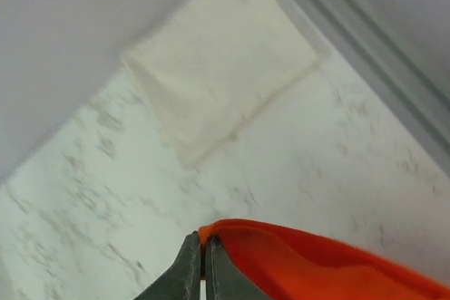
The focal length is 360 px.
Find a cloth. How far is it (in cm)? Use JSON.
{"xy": [229, 50], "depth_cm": 50.4}
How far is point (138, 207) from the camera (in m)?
0.562
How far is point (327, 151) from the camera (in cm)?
44.5
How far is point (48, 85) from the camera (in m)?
0.583
